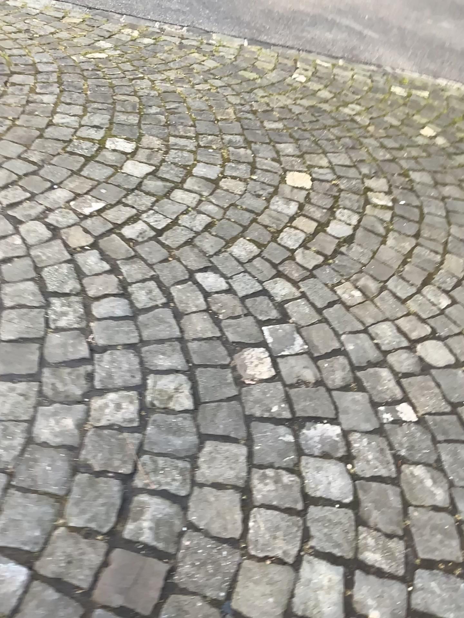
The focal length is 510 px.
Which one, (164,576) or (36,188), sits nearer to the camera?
(164,576)

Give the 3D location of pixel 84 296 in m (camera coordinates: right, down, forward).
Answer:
(-0.37, -0.01, 1.29)

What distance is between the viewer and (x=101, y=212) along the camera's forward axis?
1549 millimetres

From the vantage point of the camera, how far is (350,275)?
5.16 ft

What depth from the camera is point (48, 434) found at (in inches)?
40.2

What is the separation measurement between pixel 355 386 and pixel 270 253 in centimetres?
51

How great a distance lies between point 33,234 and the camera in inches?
55.9

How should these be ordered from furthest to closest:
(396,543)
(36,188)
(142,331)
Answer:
(36,188) → (142,331) → (396,543)

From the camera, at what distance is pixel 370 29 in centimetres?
352

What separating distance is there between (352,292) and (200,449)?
0.71 meters

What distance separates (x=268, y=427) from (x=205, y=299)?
1.33 feet

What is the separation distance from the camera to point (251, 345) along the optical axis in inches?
50.7

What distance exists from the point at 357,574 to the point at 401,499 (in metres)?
0.20

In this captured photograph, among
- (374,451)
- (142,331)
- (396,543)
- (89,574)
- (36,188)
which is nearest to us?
(89,574)

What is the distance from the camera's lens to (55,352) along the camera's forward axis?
1.16m

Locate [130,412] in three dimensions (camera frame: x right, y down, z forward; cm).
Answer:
(-21, 23, 109)

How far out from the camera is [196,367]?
1.21 metres

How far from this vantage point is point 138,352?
1.20m

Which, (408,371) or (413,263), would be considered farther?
(413,263)

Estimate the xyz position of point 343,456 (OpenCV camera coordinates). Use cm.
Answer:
(24, 33, 111)

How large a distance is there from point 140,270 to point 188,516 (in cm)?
69

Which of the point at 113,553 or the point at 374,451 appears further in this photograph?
the point at 374,451

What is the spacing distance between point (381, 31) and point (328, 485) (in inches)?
137
